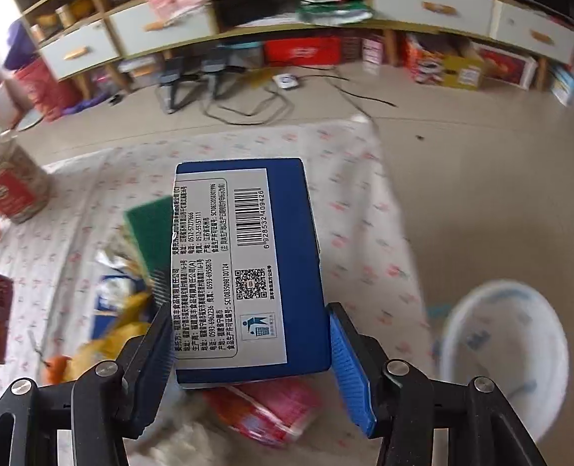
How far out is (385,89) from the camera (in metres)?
0.94

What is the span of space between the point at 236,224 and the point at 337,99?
93.1cm

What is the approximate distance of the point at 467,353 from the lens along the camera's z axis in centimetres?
27.3

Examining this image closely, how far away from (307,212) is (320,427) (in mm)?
189

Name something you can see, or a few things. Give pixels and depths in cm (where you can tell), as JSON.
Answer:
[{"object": "blue box", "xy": [250, 263], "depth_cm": 11.1}, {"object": "red wrapper", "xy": [265, 408], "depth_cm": 19.8}, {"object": "white bin", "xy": [507, 353]}]

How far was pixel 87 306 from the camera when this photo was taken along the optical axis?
284 millimetres

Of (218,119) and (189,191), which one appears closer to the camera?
(189,191)

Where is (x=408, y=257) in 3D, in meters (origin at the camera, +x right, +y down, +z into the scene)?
(0.120, 0.024, 0.289)

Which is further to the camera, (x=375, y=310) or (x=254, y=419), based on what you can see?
(x=375, y=310)

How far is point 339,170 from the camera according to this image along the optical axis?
0.34 metres

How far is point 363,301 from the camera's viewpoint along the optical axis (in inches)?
10.53

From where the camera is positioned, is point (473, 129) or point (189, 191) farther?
point (473, 129)

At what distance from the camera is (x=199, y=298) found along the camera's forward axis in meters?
0.11

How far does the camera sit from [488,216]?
0.65 meters

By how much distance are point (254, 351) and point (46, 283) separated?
34.7cm

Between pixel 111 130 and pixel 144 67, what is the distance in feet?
0.96

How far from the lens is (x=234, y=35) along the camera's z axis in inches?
35.75

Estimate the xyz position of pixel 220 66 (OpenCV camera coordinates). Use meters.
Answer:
(-0.216, -0.574, 0.932)
